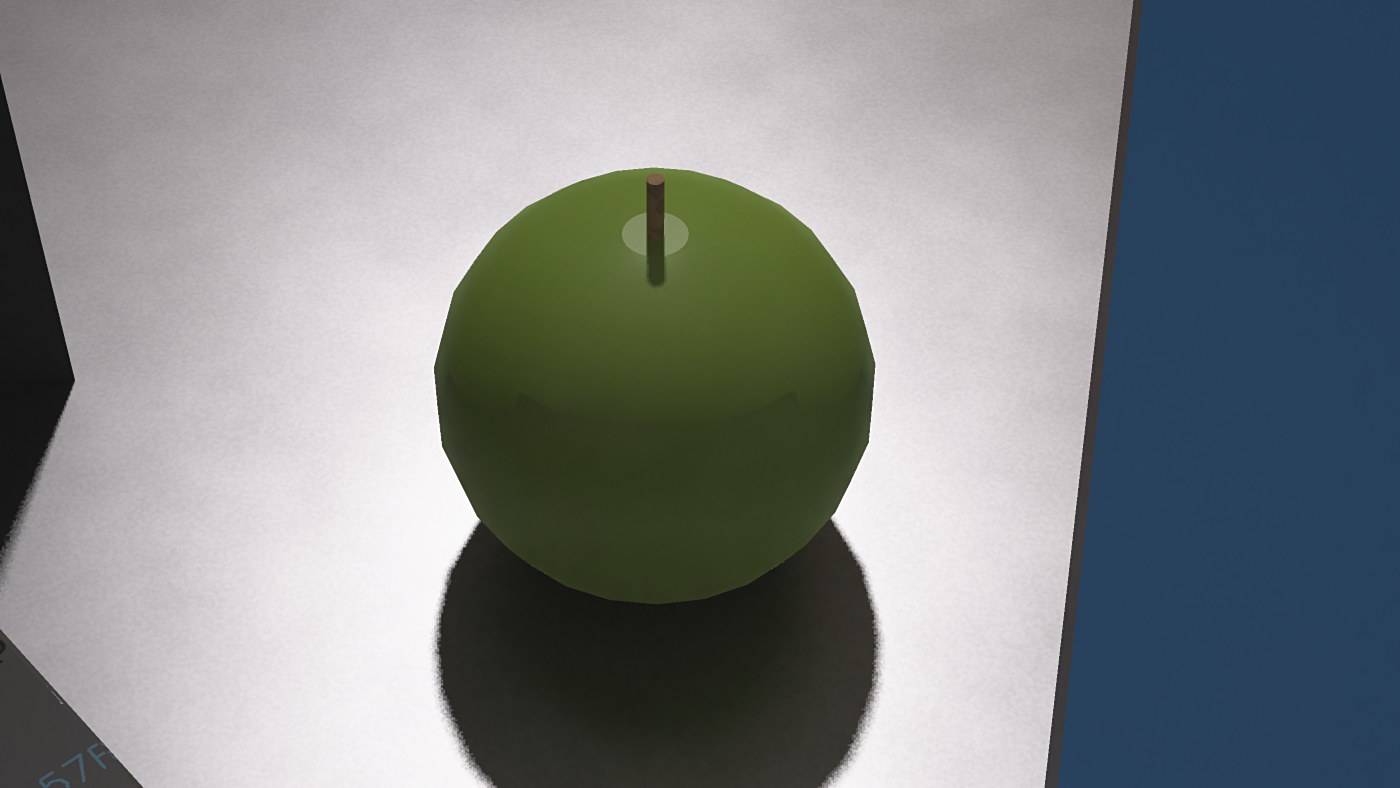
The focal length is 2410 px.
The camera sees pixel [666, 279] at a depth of 13in.
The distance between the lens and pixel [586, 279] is 13in.
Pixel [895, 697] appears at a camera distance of 14in.
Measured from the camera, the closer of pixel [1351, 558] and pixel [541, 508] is pixel [541, 508].
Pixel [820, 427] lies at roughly 13in from the camera.
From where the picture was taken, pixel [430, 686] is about 14in away.
